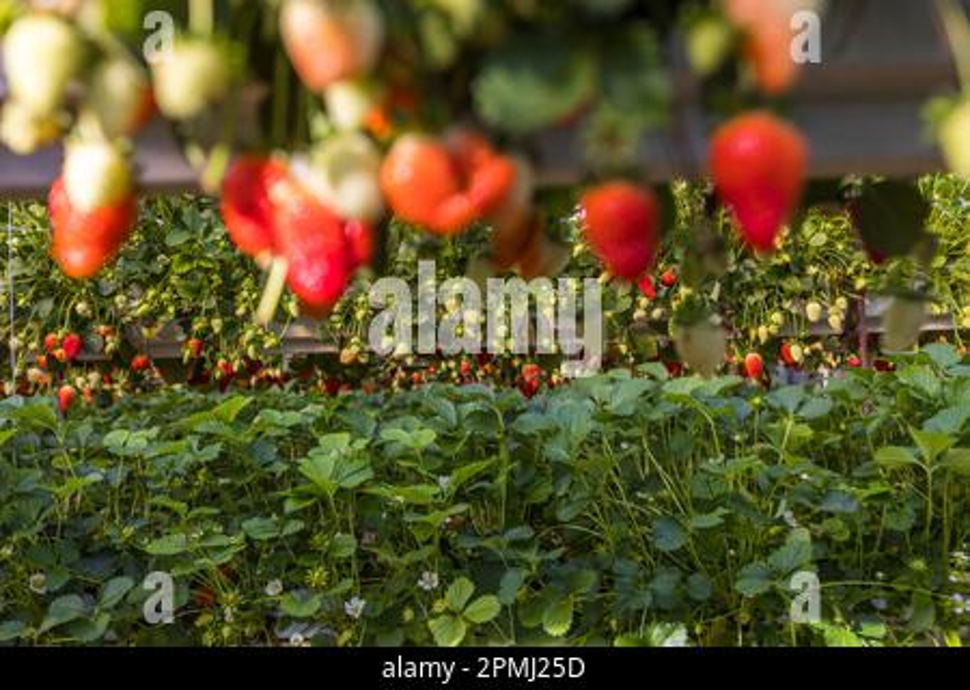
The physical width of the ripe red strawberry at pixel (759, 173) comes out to 2.8 cm.
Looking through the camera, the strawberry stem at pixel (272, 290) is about 60.3 cm away.
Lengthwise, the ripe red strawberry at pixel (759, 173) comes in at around 4.2 cm.
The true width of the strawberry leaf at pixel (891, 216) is 3.0 cm.
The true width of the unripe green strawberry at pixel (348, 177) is 2.8 cm.
